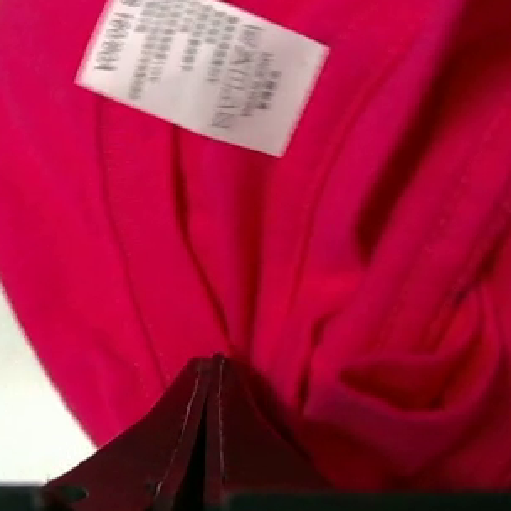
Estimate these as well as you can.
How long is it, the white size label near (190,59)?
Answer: 4.3 cm
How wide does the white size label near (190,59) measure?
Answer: 2.4 cm
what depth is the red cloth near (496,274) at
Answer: 11.4 cm
